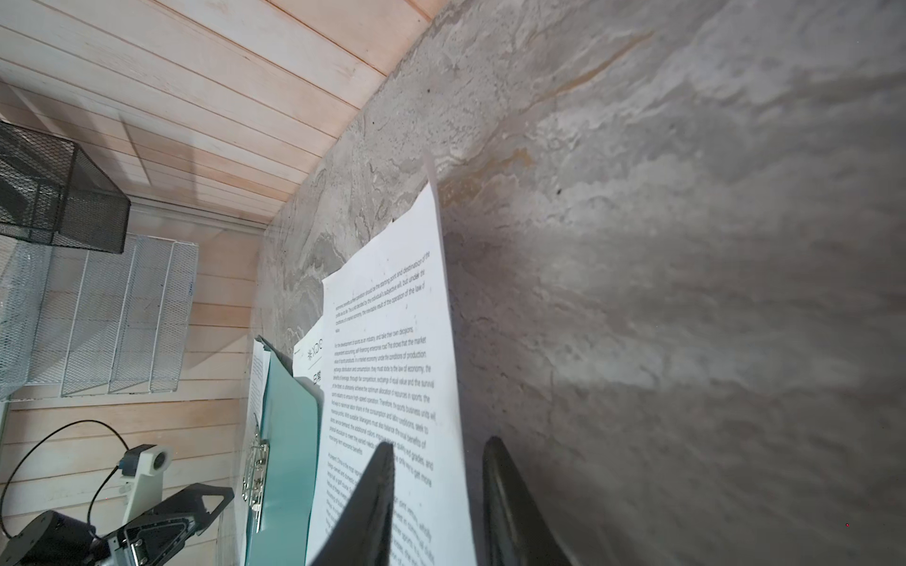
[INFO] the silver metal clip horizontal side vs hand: left
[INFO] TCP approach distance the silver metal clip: 0.223 m
